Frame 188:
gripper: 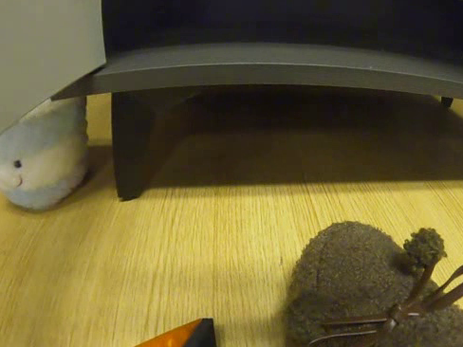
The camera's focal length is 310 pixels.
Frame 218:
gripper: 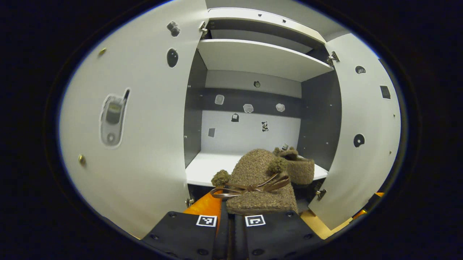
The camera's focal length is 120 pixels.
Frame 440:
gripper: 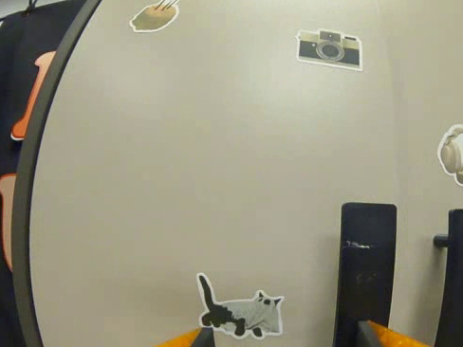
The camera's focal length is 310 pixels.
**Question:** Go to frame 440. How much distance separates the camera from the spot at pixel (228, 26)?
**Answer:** 22.1 centimeters

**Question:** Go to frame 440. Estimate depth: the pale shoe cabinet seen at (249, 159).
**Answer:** 18.9 centimeters

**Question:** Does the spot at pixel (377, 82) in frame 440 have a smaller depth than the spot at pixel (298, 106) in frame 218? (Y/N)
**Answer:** Y

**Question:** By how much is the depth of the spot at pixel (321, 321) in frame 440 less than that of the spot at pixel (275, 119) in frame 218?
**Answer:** 33.3 centimeters

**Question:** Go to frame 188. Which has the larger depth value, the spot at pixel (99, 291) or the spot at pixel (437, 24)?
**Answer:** the spot at pixel (437, 24)

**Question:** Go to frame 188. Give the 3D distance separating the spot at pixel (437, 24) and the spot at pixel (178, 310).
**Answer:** 58.2 centimeters

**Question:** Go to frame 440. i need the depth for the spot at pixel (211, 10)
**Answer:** 22.7 centimeters

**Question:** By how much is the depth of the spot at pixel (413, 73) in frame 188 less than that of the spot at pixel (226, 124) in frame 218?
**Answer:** 29.2 centimeters

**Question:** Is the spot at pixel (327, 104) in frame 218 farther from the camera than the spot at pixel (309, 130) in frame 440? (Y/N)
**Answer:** Y

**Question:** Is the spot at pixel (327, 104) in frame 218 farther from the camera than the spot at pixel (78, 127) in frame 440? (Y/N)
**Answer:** Y

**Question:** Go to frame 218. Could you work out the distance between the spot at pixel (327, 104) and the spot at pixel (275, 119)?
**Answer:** 26.0 centimeters

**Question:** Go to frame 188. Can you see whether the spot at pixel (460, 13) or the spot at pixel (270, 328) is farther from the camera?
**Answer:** the spot at pixel (460, 13)

